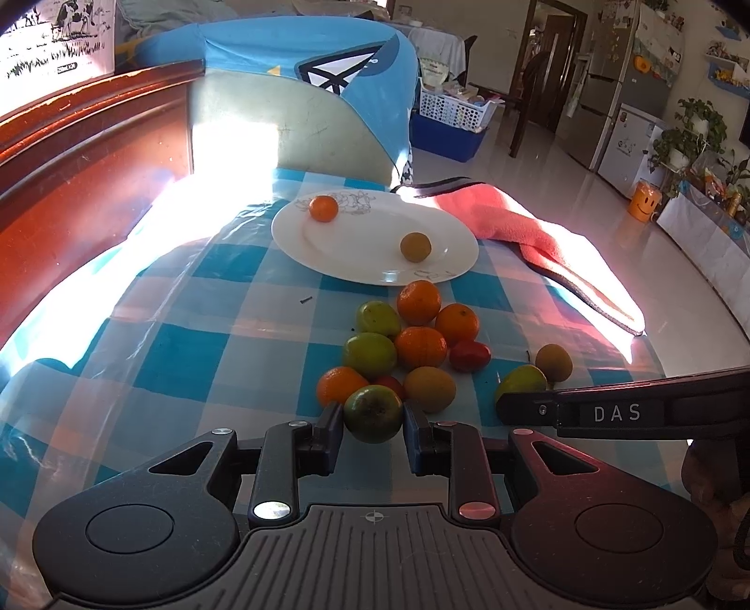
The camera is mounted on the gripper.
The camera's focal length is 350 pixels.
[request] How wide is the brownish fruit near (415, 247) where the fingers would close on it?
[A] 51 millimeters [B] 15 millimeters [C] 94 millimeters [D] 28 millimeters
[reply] [D] 28 millimeters
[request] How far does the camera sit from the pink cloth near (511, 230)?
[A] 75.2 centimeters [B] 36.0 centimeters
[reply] [B] 36.0 centimeters
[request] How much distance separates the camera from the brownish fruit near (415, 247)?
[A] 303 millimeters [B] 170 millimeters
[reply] [A] 303 millimeters
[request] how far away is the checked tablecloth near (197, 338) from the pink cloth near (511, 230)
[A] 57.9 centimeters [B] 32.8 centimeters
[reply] [B] 32.8 centimeters
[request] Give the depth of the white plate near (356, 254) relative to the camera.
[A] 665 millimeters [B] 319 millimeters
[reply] [B] 319 millimeters
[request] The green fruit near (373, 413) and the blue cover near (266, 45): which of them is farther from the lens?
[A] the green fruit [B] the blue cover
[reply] [B] the blue cover
